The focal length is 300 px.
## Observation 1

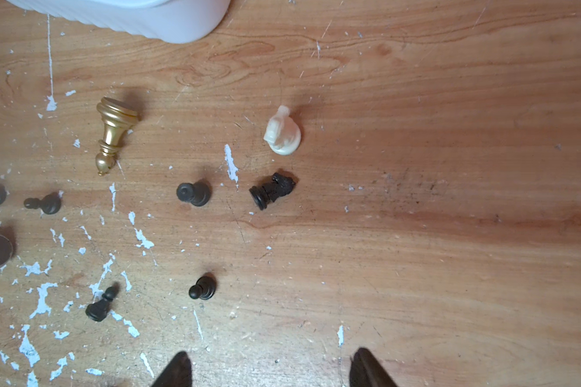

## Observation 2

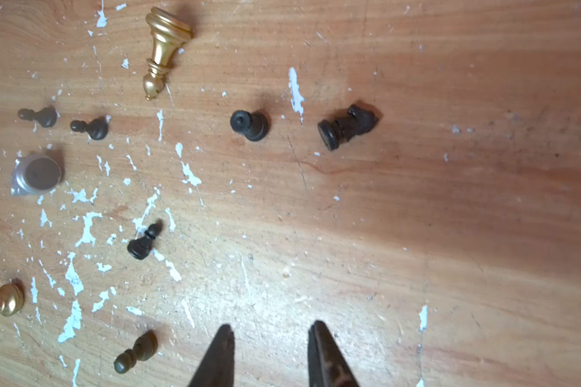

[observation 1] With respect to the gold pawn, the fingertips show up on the right side of the frame.
